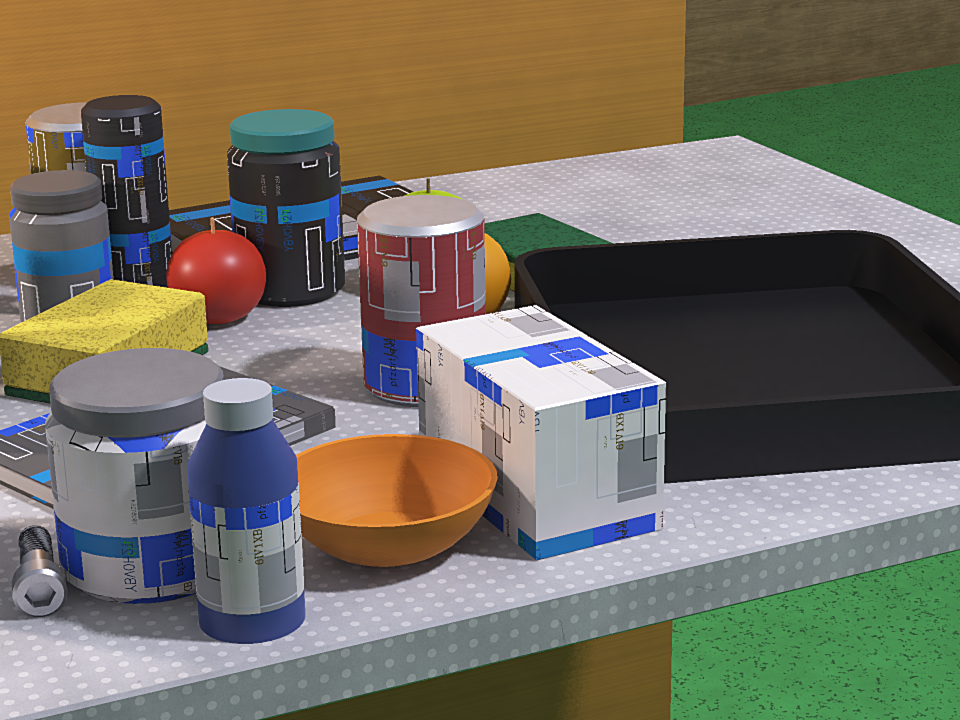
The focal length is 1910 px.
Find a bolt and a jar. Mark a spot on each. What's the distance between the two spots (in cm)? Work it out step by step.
Bolt: at (38, 575), depth ≈ 87.8 cm
Jar: at (127, 470), depth ≈ 86.7 cm
Gap across the image ≈ 6.5 cm
Depth gap = 87.8 − 86.7 = 1.1 cm
Straight-line distance = √(gap across the image² + depth gap²) = √(6.5² + 1.1²) = 6.6 cm
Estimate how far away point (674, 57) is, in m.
1.796
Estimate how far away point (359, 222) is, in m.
1.104
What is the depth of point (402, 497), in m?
0.982
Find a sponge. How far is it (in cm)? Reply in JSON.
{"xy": [99, 331], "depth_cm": 113.6}
